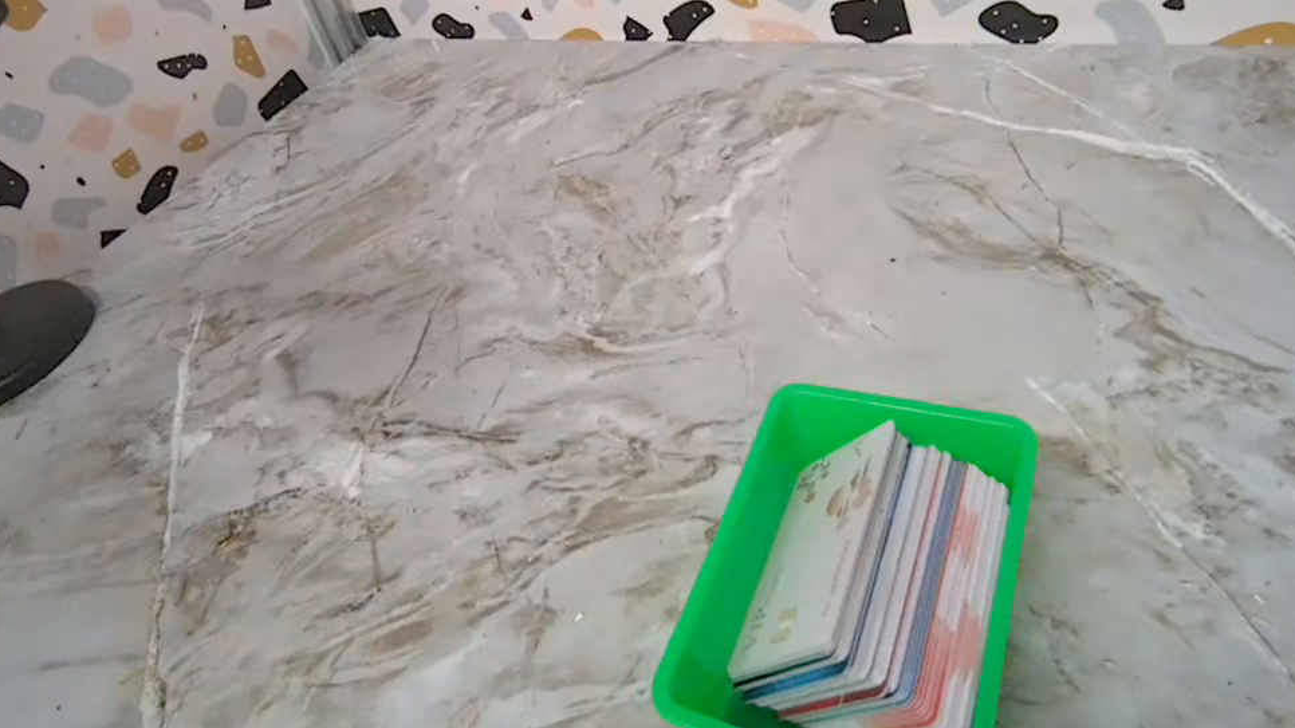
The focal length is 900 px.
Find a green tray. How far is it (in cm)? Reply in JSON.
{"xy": [810, 420], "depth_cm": 34.7}
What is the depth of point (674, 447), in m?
0.398
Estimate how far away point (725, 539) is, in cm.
30.6
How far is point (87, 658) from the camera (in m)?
0.386
